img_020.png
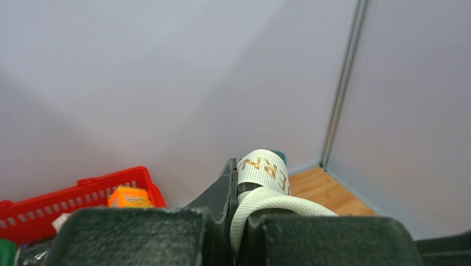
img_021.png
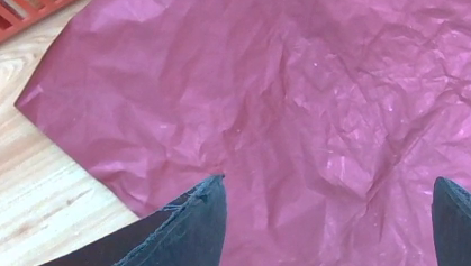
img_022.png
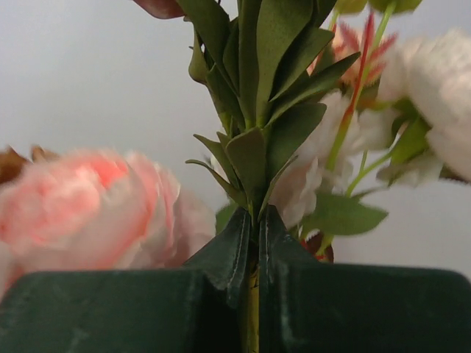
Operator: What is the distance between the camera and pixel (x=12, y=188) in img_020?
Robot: It's 569 millimetres away.
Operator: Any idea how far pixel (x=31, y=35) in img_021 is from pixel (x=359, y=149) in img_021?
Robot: I get 286 millimetres.
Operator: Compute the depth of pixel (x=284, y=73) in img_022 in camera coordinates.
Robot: Approximately 104 millimetres.
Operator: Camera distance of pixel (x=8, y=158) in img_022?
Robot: 146 millimetres.
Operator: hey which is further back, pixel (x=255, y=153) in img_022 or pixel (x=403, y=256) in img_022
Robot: That would be pixel (x=403, y=256) in img_022.
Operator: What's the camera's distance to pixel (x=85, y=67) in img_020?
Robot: I'd estimate 524 millimetres.
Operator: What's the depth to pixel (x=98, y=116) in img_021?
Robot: Roughly 388 millimetres.
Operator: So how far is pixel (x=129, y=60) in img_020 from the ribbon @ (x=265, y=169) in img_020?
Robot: Straight line: 552 millimetres.
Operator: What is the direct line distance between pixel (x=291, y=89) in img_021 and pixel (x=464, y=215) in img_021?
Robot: That's roughly 284 millimetres.
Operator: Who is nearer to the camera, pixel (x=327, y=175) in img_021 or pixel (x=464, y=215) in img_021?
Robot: The closer one is pixel (x=464, y=215) in img_021.
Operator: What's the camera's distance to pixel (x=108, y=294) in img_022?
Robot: About 33 millimetres from the camera.
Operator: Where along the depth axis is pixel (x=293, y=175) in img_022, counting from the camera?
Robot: 124 millimetres, roughly.
